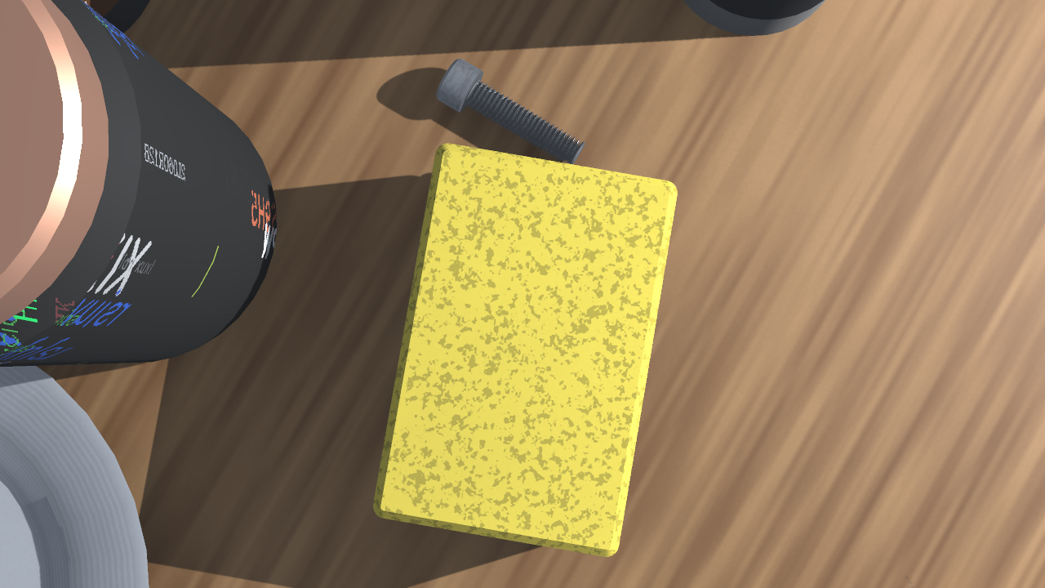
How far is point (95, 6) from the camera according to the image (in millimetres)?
279

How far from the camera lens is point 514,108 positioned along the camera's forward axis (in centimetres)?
29.1

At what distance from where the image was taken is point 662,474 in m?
0.295

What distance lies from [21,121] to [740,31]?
191 mm

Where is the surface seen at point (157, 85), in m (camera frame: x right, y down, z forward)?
(-0.068, -0.039, 0.208)

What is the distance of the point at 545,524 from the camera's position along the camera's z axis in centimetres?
25.4

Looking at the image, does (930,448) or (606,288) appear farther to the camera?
(930,448)

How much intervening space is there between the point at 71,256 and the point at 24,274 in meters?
0.011

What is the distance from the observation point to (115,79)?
187 millimetres

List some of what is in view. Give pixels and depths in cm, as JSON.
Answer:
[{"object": "bolt", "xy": [503, 111], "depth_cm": 29.0}]

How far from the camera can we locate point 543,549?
0.964 ft

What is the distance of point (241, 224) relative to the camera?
0.256 m

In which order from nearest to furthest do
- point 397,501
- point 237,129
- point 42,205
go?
point 42,205 < point 397,501 < point 237,129

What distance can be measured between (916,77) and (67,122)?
221mm

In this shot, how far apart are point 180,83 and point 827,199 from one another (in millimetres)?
167

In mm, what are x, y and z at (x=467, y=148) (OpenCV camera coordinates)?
(-13, -34, 260)

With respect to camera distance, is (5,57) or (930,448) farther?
(930,448)

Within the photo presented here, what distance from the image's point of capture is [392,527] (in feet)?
0.965
